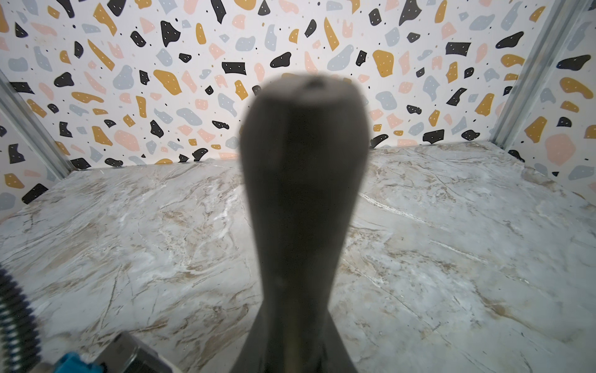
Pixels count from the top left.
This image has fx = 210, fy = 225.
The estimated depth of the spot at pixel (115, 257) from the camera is 0.338 m.
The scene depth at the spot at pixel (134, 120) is 0.535 m.
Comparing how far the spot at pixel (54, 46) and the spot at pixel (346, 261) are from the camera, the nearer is the spot at pixel (346, 261).
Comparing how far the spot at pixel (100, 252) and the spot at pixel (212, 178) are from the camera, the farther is the spot at pixel (212, 178).
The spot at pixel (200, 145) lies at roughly 0.577 m from the camera.
